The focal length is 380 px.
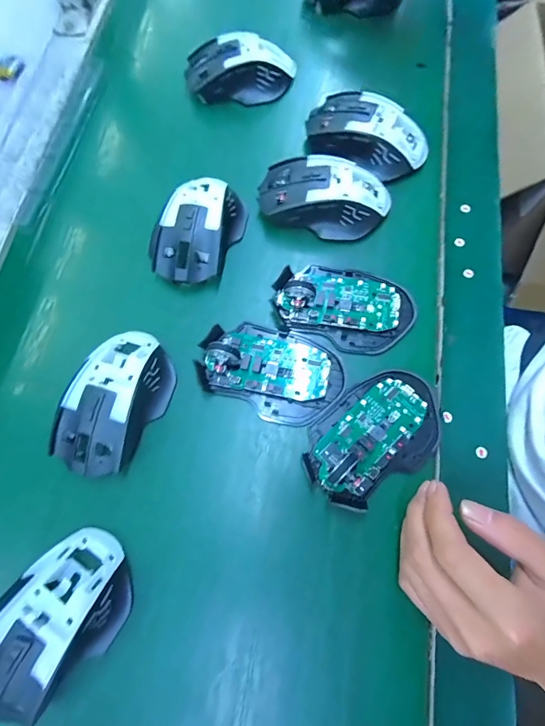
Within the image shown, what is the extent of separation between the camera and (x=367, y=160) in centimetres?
36.0

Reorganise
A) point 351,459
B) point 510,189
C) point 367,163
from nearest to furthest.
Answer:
point 351,459 < point 367,163 < point 510,189

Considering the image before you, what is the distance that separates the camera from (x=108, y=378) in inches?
11.05

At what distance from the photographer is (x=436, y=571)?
0.21m

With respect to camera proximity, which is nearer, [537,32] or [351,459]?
[351,459]

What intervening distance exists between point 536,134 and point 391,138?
29.0 centimetres

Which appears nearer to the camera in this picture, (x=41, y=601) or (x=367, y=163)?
(x=41, y=601)

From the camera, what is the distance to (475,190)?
0.37 meters

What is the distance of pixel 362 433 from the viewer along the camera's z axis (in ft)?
0.94

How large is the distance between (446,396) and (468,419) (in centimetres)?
2.3

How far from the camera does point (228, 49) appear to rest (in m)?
0.39

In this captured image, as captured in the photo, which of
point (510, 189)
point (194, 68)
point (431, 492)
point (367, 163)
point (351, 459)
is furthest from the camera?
point (510, 189)

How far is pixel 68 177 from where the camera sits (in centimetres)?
38.6

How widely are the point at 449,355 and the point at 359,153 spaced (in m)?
0.20

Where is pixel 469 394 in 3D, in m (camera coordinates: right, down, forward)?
(0.156, 0.025, 0.301)

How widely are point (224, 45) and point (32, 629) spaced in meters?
0.52

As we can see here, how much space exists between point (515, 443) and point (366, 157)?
31.1 centimetres

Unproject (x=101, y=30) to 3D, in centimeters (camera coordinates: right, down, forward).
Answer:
(-20.2, -39.2, 45.4)

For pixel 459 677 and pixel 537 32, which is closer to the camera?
pixel 459 677

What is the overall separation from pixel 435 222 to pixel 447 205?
0.063 feet

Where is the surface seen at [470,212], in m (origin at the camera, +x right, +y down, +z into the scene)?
(0.183, -0.139, 0.357)

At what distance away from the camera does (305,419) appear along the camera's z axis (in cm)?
29.7

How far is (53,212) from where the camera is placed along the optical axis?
372mm
